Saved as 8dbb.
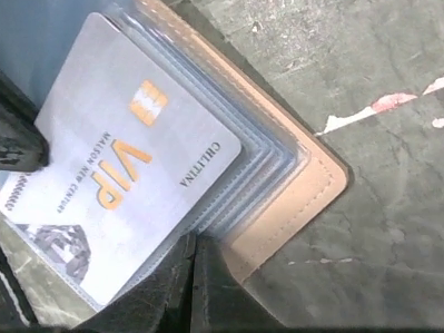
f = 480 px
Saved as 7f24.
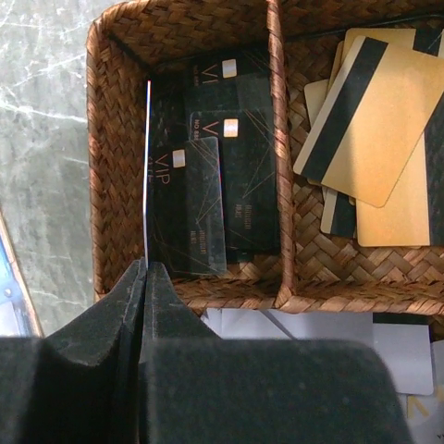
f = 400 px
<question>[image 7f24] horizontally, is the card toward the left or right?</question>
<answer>right</answer>
